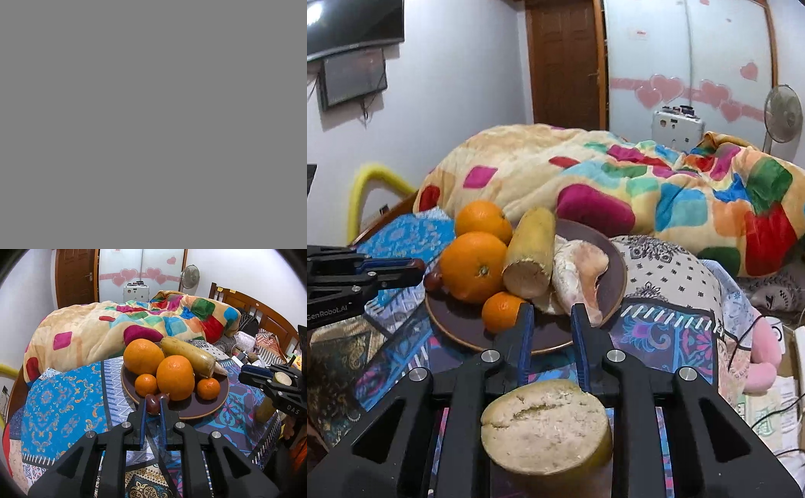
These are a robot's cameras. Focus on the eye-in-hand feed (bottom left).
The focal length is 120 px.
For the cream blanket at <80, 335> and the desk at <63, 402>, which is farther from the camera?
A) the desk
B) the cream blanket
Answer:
B
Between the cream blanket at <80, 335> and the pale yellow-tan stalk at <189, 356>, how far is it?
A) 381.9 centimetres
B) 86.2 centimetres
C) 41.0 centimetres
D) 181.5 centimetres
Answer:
C
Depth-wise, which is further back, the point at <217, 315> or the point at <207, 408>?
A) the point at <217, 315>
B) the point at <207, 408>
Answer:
A
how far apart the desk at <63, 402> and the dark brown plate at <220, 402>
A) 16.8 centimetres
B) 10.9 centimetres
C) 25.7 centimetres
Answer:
C
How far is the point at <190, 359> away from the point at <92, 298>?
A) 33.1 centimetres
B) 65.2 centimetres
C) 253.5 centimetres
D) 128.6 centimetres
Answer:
C
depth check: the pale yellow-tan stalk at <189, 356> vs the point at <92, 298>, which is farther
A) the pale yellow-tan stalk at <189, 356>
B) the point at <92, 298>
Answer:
B
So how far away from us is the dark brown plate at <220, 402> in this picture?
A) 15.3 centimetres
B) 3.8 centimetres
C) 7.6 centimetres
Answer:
A
